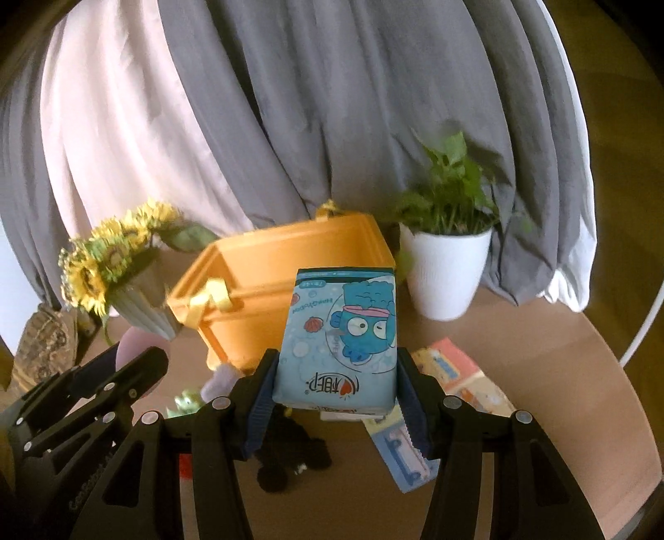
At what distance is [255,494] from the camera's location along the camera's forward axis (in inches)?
7.94

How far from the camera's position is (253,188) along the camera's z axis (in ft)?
1.364

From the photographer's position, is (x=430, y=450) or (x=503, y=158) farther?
(x=503, y=158)

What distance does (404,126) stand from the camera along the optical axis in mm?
379

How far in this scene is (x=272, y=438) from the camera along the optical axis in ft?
0.721

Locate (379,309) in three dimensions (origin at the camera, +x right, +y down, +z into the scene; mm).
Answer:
(19, 10, 109)

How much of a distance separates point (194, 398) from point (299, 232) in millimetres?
301

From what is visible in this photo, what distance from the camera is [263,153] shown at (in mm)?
366

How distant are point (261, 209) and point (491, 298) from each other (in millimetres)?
486

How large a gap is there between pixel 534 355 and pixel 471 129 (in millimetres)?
347

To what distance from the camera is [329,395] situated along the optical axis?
0.296 ft

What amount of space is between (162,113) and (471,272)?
0.601 m

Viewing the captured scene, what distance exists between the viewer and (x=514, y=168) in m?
0.302

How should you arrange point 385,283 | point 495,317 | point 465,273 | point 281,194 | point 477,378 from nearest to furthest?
point 385,283 < point 477,378 < point 465,273 < point 495,317 < point 281,194

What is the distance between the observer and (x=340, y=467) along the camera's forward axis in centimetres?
22.5

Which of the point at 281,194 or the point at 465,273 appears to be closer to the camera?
the point at 465,273

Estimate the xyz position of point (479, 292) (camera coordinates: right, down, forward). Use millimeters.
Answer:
(265, 12, 418)

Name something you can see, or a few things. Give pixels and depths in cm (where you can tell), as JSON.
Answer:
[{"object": "round wooden table", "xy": [581, 374]}, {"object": "blue tissue pack", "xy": [340, 337], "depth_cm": 10.4}, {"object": "black plush toy", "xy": [291, 453], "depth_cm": 21.5}]
